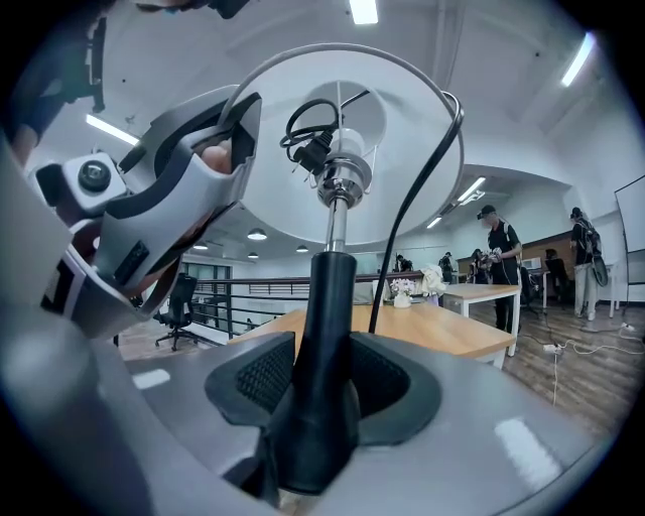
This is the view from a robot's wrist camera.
What's the spatial distance between the black stem seen at (328, 324) and the spot at (370, 294)?
~42.8 inches.
How far is it from the spot at (365, 298) over to the spot at (438, 315)?
~21.0 inches.
please estimate depth for the spot at (324, 387)
~3.3 inches.
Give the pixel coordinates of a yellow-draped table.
This photo doesn't show any yellow-draped table.
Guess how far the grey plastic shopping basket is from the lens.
No grey plastic shopping basket in view, so I can't say.
